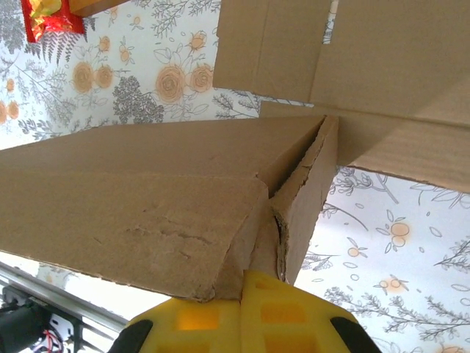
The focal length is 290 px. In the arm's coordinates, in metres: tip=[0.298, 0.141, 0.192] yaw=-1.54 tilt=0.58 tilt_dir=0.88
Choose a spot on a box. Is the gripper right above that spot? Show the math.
Box: pixel (391, 73)
Where the gripper would land: (267, 260)
Offset right in the picture ≈ 0.048 m
Offset up in the picture ≈ 0.105 m
Picture right, in the arm's axes = (cos(yaw), sin(yaw)) = (cos(-1.54), sin(-1.54)) = (0.031, -1.000)
Picture up, in the arm's axes = (-sin(yaw), cos(yaw)) = (1.000, 0.031)
Move = offset right × picture right + offset up × picture up = 0.048 × (0.031, -1.000) + 0.105 × (1.000, 0.031) = (0.106, -0.045) m
Goal = tip + move = (0.298, 0.141) + (0.106, -0.045) = (0.404, 0.096) m
Distance to move = √(0.106² + (-0.045)²) = 0.115 m
Lined up (within 0.02 m)? 0.115 ≥ 0.02, so no
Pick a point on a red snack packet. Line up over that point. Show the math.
Red snack packet: pixel (45, 16)
Where the gripper would land: (267, 260)
Offset right in the picture ≈ -0.340 m
Offset up in the picture ≈ 0.224 m
Picture right, in the arm's axes = (cos(yaw), sin(yaw)) = (cos(-1.54), sin(-1.54)) = (0.031, -1.000)
Picture up, in the arm's axes = (-sin(yaw), cos(yaw)) = (1.000, 0.031)
Move = offset right × picture right + offset up × picture up = -0.340 × (0.031, -1.000) + 0.224 × (1.000, 0.031) = (0.213, 0.347) m
Goal = tip + move = (0.298, 0.141) + (0.213, 0.347) = (0.511, 0.488) m
Distance to move = √(0.213² + 0.347²) = 0.407 m
Lined up to begin with (within 0.02 m)? 0.407 ≥ 0.02, so no
